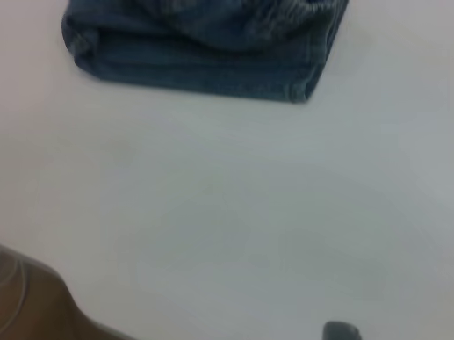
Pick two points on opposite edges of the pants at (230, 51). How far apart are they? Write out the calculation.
True span ≈ 26.3 cm
Edges: (68, 51), (330, 51)
Apparent span = 330 − 68 = 262 px
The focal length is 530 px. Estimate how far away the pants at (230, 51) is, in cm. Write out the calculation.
Depth = focal length × true span / apparent span = 530 × 26.3 / 262 = 53.2 cm
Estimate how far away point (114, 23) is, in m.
0.54
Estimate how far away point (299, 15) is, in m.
0.50
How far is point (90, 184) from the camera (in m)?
0.48
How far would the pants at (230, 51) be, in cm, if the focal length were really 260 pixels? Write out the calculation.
Depth = focal length × true span / apparent span = 260 × 26.3 / 262 = 26.1 cm
